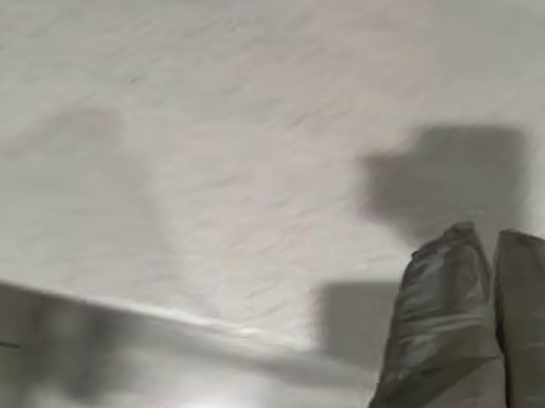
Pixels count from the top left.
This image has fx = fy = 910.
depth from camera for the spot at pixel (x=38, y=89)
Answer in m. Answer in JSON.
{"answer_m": 0.425}

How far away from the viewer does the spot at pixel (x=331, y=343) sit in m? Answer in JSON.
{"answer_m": 0.401}

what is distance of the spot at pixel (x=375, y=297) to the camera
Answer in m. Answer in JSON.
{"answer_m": 0.406}

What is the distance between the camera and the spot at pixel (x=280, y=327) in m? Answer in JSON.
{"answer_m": 0.403}

